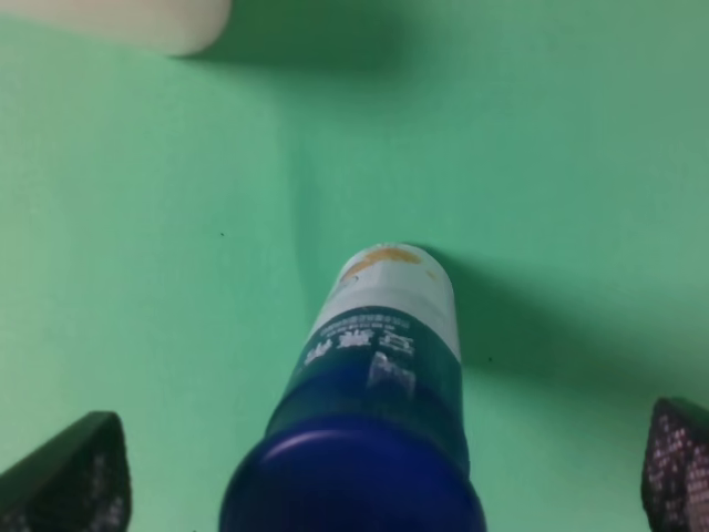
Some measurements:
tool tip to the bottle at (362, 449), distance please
0.004 m from the fingertips.

